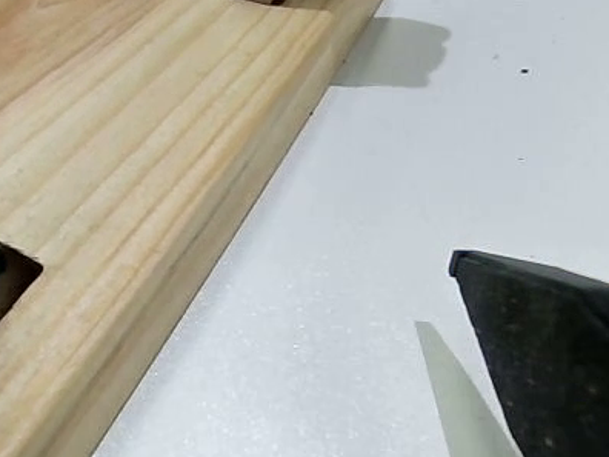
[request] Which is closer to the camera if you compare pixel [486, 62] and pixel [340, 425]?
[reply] Pixel [340, 425].
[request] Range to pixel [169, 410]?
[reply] 93 mm.
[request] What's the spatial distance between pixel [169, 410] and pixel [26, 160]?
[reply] 68 mm.
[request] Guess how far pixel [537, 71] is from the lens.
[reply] 172 mm.
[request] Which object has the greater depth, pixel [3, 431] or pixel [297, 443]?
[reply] Pixel [297, 443].
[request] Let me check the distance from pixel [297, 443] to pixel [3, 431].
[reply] 54 mm.
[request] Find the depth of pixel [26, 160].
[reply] 105 mm.
